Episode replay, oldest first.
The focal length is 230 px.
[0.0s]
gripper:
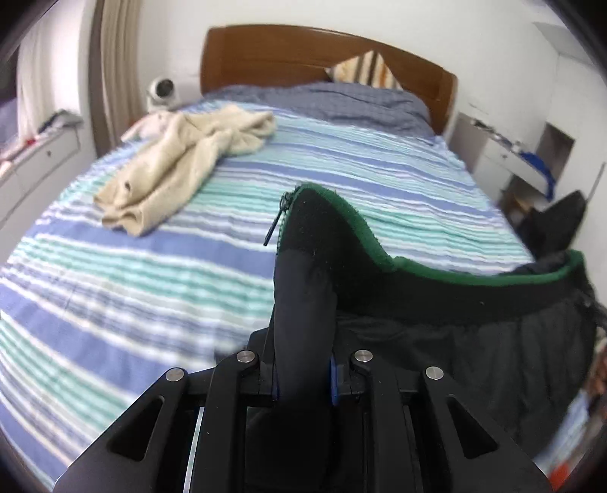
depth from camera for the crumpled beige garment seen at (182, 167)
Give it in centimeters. Approximately 45.0 centimeters
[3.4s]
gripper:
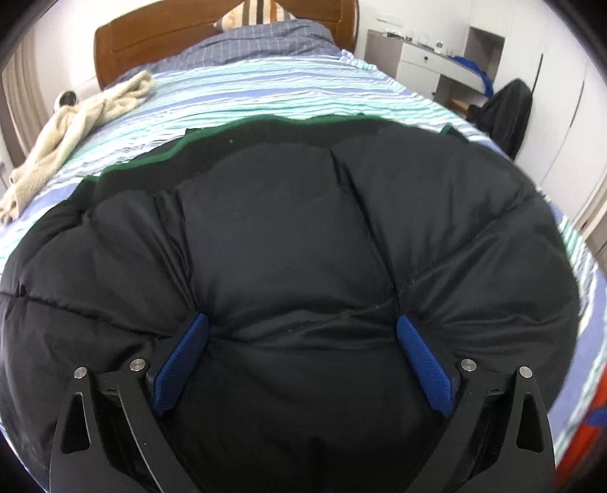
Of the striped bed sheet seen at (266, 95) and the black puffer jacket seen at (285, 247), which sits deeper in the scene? The striped bed sheet
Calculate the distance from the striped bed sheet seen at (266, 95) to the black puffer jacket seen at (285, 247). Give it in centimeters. Approximately 48.0 centimeters
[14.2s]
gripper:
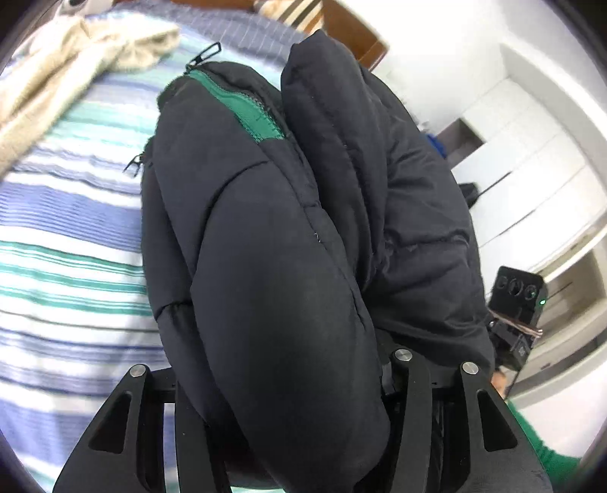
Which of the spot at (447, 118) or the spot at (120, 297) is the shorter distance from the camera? The spot at (120, 297)
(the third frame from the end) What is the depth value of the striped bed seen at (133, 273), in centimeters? Approximately 24.5 centimeters
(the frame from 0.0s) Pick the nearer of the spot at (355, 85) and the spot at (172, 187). The spot at (172, 187)
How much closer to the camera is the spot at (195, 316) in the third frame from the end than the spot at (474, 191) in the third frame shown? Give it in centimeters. 128.3 centimeters
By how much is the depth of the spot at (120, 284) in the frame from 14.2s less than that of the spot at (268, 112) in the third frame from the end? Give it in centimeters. 54.3 centimeters
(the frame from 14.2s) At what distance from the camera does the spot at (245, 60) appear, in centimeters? Approximately 73.9 centimeters
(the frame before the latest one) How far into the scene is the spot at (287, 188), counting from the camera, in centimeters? Approximately 13.1 centimeters
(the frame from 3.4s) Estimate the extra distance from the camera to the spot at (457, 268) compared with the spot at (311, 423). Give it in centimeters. Approximately 2.2 centimeters
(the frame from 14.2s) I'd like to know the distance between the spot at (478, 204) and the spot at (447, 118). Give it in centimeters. Approximately 97.3 centimeters
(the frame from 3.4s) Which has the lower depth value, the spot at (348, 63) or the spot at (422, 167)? The spot at (422, 167)
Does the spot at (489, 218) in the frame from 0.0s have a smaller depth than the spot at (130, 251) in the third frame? Nope
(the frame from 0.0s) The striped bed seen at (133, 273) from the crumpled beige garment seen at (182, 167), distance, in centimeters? Approximately 30.1 centimeters
